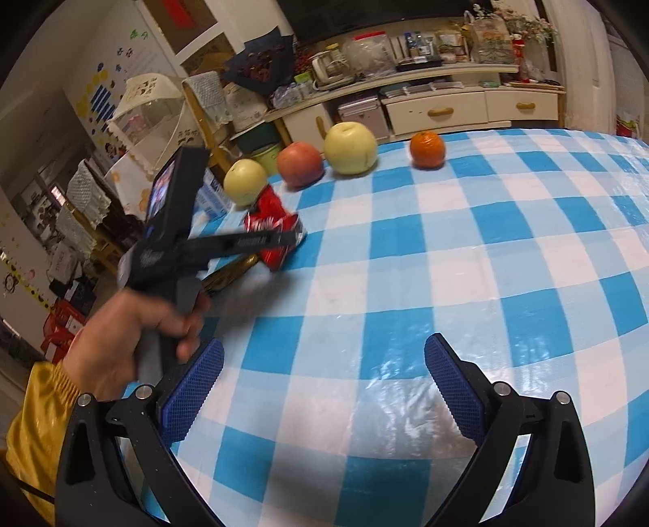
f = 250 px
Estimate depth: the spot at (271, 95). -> About 114.6 centimetres
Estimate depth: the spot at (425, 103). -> About 98.9 centimetres
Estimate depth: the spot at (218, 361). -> About 10.3 centimetres
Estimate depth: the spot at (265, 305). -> About 25.2 centimetres
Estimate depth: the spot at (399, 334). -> About 17.9 centimetres
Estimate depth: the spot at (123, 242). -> About 133.0 centimetres
